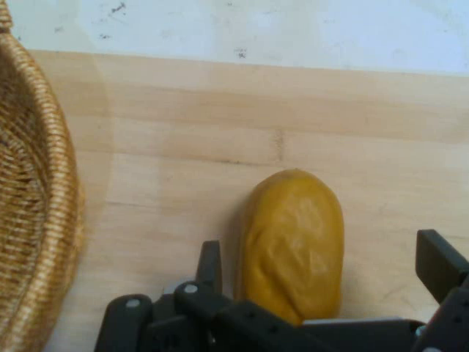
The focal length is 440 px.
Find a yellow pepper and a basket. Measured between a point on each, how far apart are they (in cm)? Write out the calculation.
Yellow pepper: at (293, 246), depth ≈ 20.6 cm
Basket: at (33, 221), depth ≈ 26.3 cm
Gap in the image plane ≈ 14.6 cm
Depth gap = 26.3 - 20.6 = 5.7 cm
Total distance = √(gap in the image plane² + depth gap²) = √(14.6² + 5.7²) = 15.7 cm
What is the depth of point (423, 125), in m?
0.279
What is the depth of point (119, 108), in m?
0.290
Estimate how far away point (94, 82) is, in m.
0.297
